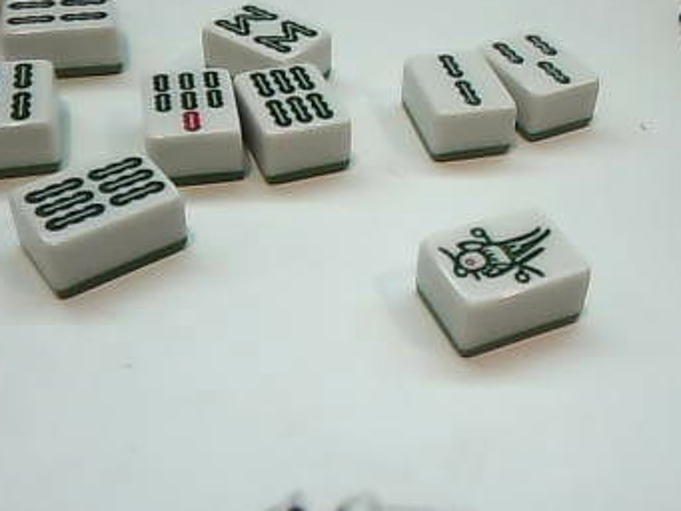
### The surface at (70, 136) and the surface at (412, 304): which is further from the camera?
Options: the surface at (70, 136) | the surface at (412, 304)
the surface at (70, 136)

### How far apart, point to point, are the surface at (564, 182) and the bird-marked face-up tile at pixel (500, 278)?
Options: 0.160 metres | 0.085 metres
0.085 metres

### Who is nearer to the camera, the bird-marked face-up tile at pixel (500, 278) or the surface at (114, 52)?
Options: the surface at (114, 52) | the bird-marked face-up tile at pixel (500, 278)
the bird-marked face-up tile at pixel (500, 278)

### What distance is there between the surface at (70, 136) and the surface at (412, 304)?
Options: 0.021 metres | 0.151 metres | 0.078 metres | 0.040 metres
0.151 metres

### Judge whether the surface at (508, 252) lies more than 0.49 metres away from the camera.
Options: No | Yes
No

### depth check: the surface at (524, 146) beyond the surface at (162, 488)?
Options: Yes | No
Yes

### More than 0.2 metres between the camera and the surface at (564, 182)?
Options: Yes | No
Yes

